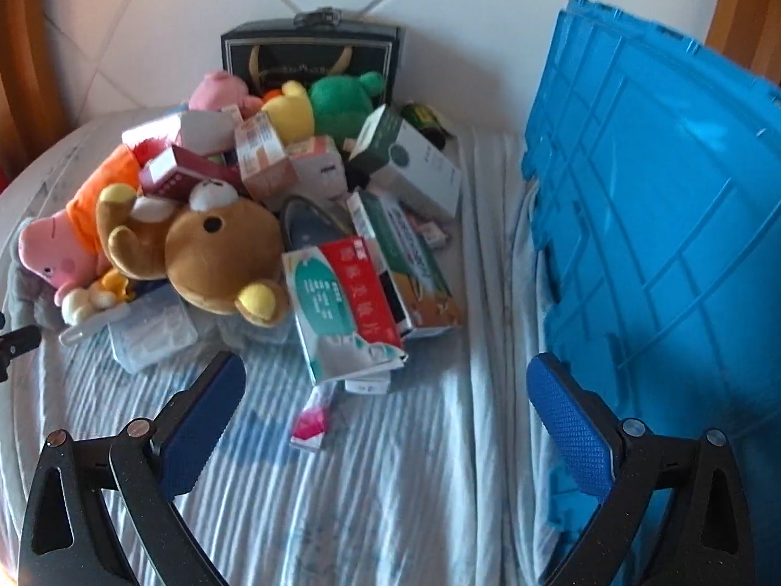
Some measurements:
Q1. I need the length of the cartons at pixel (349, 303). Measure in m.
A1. The longest side of the cartons at pixel (349, 303) is approximately 0.107 meters.

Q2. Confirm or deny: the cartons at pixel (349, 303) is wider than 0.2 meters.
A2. no

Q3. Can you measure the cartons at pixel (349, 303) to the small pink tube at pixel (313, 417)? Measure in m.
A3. The cartons at pixel (349, 303) and the small pink tube at pixel (313, 417) are 0.104 meters apart.

